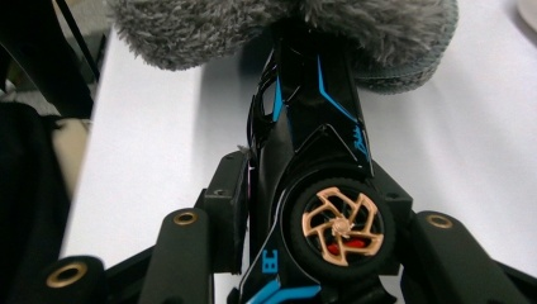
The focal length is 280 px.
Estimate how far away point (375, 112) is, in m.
0.154
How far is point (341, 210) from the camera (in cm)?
6.4
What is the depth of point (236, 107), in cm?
16.0
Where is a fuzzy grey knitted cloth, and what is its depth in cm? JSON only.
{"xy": [181, 33], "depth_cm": 10.0}
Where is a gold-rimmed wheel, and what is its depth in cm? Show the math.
Pixel: (342, 233)
Endpoints: (290, 234), (393, 223)
Apparent size = √((393 − 290)² + (234 − 223)²) = 104 px
Real size ≈ 2.3 cm
Distance from the camera = focal length × real size / apparent size = 280 × 2.3 / 104 = 6.2 cm
